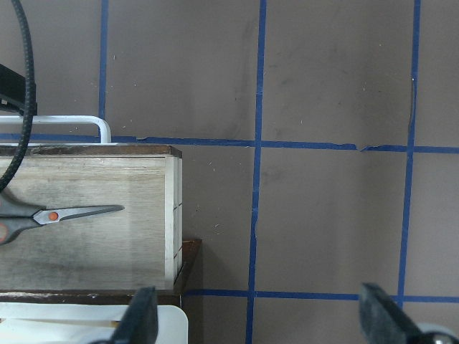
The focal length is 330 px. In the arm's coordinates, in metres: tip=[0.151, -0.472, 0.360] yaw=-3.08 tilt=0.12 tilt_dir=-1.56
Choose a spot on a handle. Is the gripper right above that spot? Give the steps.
Handle: pixel (11, 226)
Going straight down, the gripper lands at: (239, 213)
Gap right in the image ~ -0.264 m
Gap up in the image ~ 0.006 m (measured in the arm's xy plane; from this camera angle, the point appears below the landing spot)
Image right, in the arm's axes = (cos(yaw), sin(yaw)) = (cos(-3.08), sin(-3.08)) = (-0.998, -0.062)
Image up, in the arm's axes = (-sin(yaw), cos(yaw)) = (0.062, -0.998)
Move = gap right * image right + gap up * image up = -0.264 * (-0.998, -0.062) + 0.006 * (0.062, -0.998) = (0.264, 0.010) m
Target = tip + move = (0.151, -0.472) + (0.264, 0.010) = (0.415, -0.462) m
Distance to move = sqrt(0.264**2 + 0.010**2) = 0.264 m
Lined up (within 0.02 m)? 0.264 >= 0.02, so no
